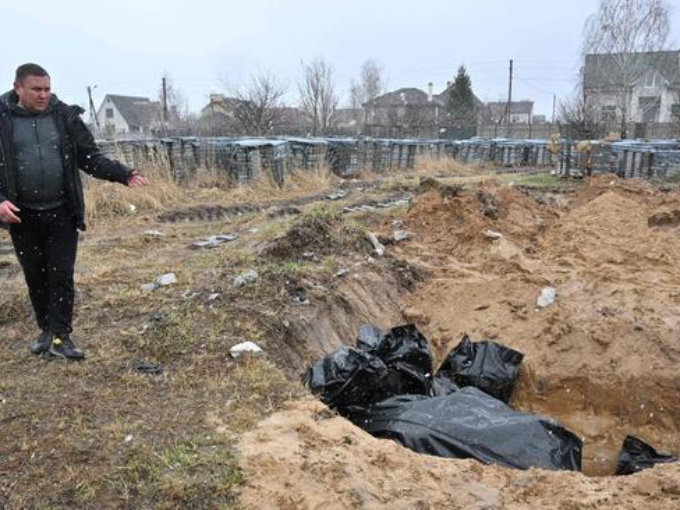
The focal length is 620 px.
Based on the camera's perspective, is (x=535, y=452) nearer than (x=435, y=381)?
Yes

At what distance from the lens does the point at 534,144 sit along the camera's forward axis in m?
23.2

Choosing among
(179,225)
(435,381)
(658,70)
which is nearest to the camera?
(435,381)

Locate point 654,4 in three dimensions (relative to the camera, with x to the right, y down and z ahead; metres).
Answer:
(13.65, -10.87, 27.14)

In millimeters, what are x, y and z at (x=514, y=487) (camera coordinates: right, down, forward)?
(768, 1020, 2742)

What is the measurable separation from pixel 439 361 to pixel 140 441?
312 cm

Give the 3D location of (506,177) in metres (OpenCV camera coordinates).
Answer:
(4.60, -2.14, 17.24)

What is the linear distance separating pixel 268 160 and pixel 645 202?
7661mm

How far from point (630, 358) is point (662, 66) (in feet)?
104

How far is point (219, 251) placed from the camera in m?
7.00

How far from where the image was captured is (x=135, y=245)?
769cm

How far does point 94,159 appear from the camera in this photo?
3.78 meters

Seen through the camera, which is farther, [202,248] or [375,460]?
[202,248]

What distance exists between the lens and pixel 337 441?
2.98 meters

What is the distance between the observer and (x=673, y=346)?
16.4 ft

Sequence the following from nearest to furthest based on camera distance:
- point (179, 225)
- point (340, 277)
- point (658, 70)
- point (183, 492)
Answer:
point (183, 492), point (340, 277), point (179, 225), point (658, 70)

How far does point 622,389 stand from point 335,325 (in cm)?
233

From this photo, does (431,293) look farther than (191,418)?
Yes

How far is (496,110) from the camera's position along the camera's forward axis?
186 ft

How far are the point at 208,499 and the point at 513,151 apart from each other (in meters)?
22.8

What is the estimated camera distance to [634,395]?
4.90 meters

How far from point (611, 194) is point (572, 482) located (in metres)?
7.23

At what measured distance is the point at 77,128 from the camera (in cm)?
368
